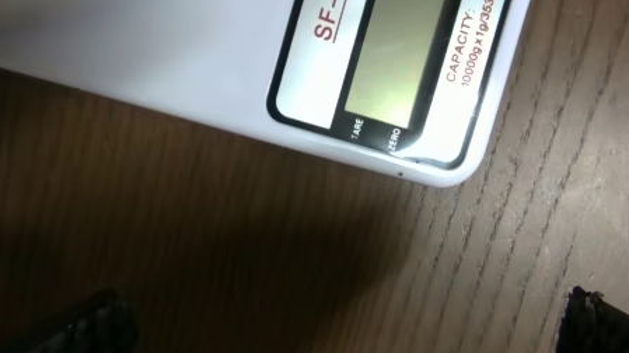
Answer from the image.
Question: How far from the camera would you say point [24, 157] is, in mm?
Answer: 137mm.

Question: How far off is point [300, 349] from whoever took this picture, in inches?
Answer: 5.7in.

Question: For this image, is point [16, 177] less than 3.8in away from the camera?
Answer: No.

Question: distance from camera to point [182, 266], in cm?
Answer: 14.2cm.

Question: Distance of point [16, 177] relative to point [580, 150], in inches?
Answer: 6.8in.

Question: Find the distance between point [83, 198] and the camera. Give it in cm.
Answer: 13.9cm.

